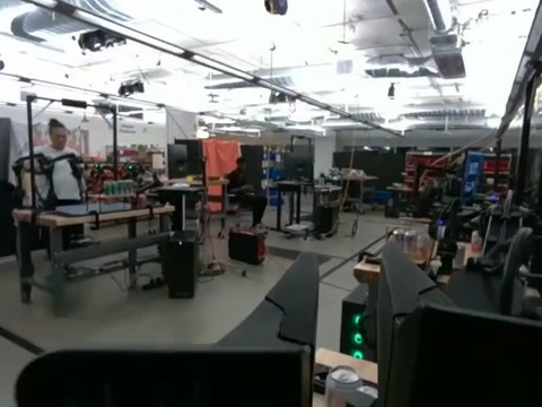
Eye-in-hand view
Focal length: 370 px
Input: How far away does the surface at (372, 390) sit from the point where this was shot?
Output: around 60.4 centimetres
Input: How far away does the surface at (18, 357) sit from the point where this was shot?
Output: around 251.2 centimetres
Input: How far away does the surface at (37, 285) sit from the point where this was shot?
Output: around 337.4 centimetres
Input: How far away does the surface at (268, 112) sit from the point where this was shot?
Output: around 607.1 centimetres
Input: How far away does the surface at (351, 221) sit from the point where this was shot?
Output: around 635.8 centimetres
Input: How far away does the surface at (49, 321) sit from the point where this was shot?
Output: around 304.9 centimetres
